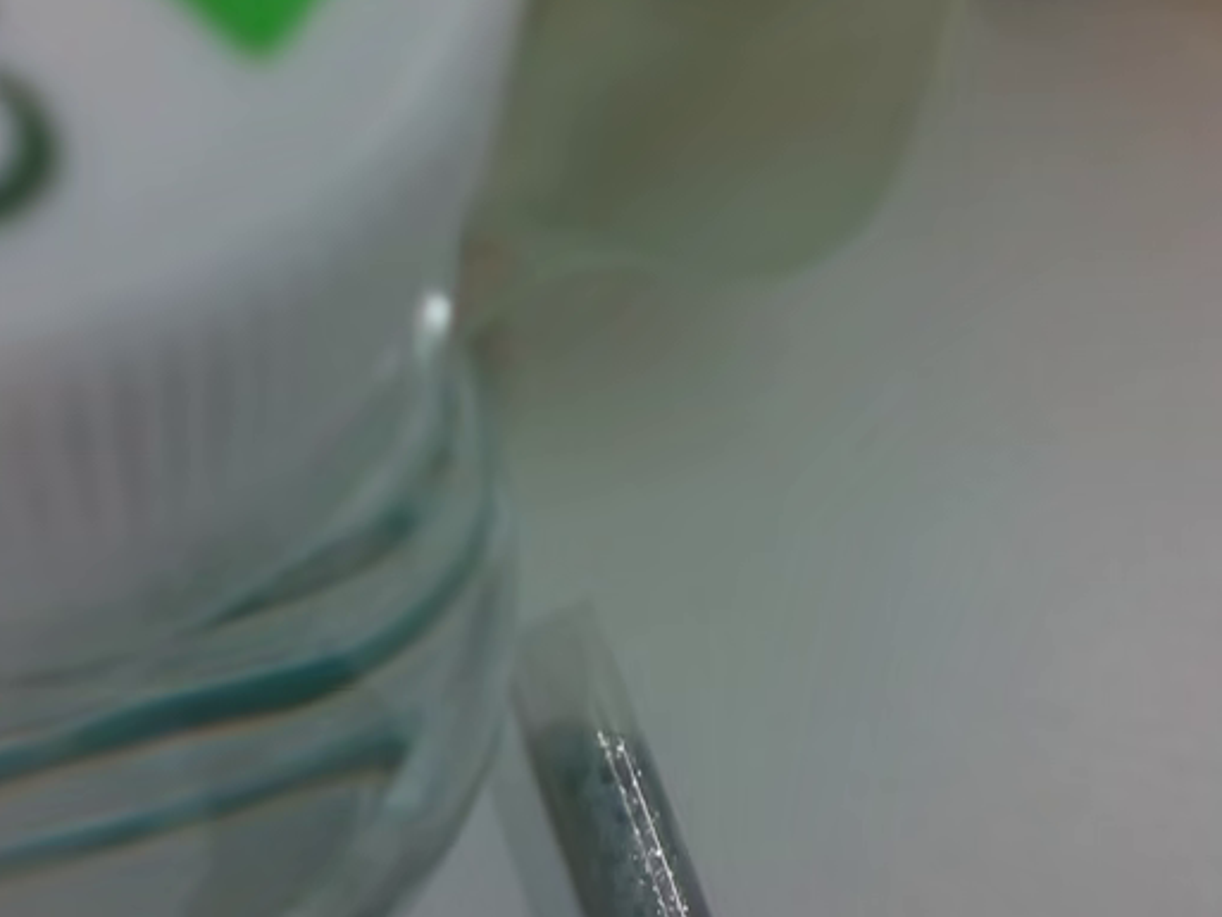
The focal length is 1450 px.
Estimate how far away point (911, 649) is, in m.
0.228
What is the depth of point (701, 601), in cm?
22.5
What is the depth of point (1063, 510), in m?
0.240
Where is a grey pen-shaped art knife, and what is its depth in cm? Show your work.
Pixel: (641, 889)
Opposite edges: (574, 873), (679, 835)
Span in pixels = sqrt((679 - 574)^2 + (873 - 835)^2) = 112 px
Physical span ≈ 1.6 cm
Depth = focal length * physical span / span in pixels = 1450 * 1.6 / 112 = 20.7 cm
